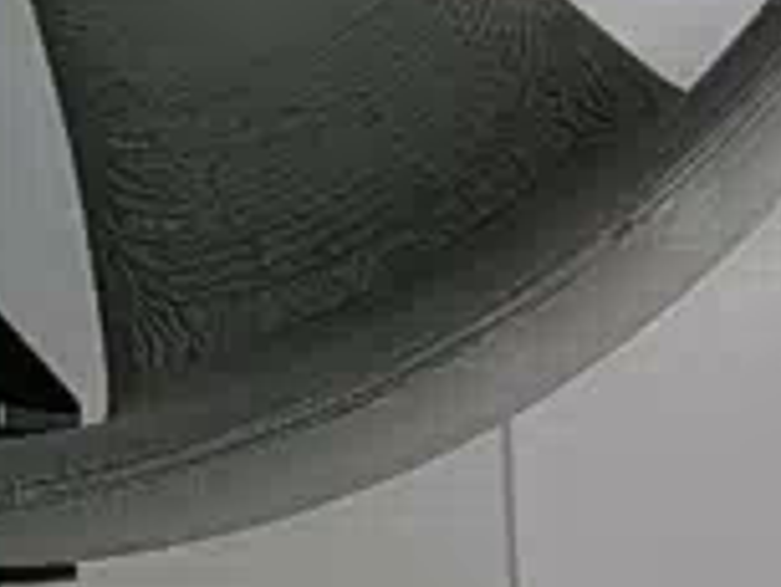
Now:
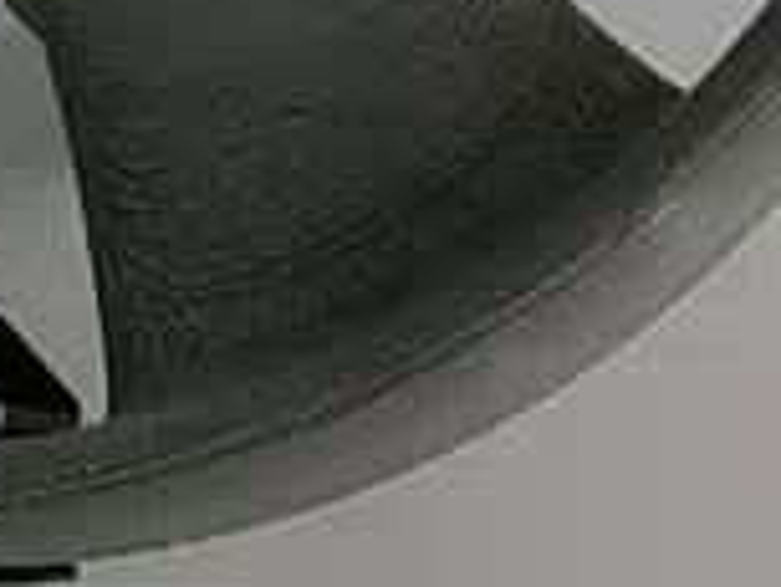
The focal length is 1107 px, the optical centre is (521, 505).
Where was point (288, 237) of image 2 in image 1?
moved
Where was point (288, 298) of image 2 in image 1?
moved
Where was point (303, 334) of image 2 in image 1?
moved
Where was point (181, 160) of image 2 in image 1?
moved
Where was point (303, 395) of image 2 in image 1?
moved
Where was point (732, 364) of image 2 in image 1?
out of view
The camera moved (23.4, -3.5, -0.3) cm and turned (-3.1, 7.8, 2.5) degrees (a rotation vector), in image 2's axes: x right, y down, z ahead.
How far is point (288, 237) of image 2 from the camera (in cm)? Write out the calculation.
Match in image 1: it moved, so can't triangulate
Estimated depth ≈ 13.9 cm
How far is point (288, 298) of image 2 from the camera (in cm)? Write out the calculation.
Match in image 1: it moved, so can't triangulate
Estimated depth ≈ 13.8 cm
